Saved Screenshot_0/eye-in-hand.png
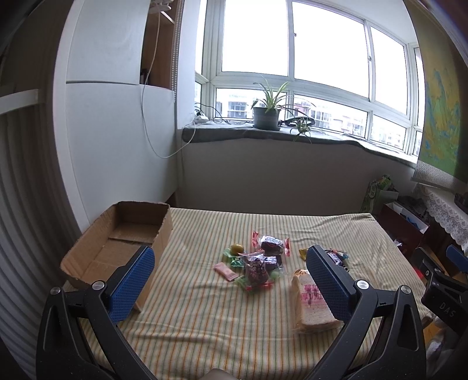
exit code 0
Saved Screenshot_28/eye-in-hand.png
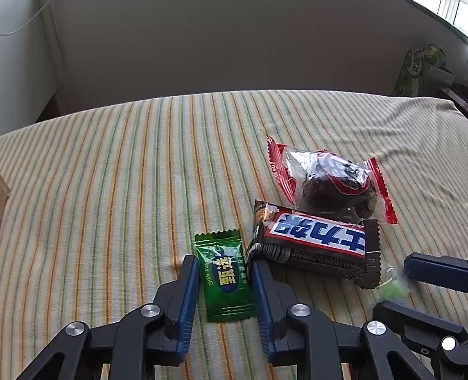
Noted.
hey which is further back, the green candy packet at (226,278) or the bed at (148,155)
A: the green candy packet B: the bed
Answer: B
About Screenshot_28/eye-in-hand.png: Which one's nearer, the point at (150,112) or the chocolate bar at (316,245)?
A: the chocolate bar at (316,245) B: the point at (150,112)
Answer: A
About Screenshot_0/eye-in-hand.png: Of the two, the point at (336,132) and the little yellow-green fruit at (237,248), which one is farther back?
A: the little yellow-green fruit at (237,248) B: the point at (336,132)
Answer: B
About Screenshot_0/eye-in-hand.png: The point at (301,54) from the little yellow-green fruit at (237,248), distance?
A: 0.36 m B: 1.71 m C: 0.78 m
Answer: B
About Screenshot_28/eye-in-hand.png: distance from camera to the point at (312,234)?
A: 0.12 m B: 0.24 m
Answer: A
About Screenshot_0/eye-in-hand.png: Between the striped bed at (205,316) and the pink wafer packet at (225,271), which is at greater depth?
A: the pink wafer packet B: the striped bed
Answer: A
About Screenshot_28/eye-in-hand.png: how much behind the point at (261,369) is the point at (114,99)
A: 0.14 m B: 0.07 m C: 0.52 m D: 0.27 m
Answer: C
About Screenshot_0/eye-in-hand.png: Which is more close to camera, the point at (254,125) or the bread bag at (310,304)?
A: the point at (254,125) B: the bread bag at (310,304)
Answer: B
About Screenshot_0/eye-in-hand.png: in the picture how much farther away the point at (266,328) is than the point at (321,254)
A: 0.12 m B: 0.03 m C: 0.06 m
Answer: A
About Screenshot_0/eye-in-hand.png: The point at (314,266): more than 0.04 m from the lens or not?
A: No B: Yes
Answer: B
